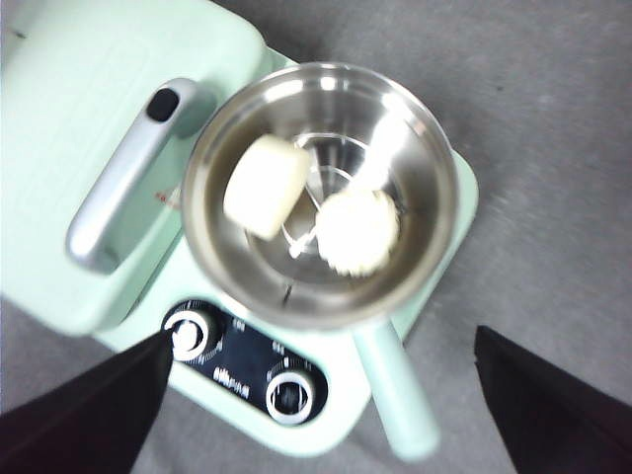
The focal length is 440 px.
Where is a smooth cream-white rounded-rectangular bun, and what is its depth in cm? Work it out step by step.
Location: (269, 178)
Edges: (243, 226), (288, 143)
Size in the image = sqrt((288 - 243)**2 + (226 - 143)**2) = 94 px
Physical size ~ 5.7 cm
Distance from the camera = focal length * physical size / size in the image = 440 * 5.7 / 94 = 26.7 cm
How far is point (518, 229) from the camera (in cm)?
37.8
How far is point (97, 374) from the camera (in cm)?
9.5
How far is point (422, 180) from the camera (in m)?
0.25
